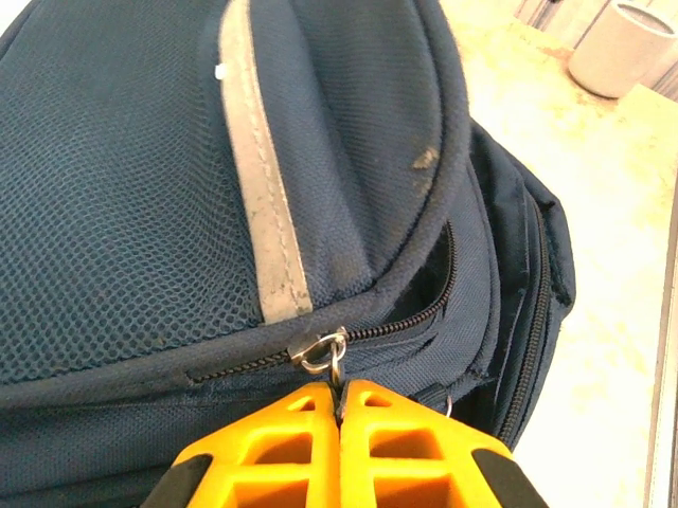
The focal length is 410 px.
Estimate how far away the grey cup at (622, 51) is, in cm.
43.3
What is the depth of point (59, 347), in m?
0.085
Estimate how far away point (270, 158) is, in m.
0.090
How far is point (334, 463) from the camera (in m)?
0.061
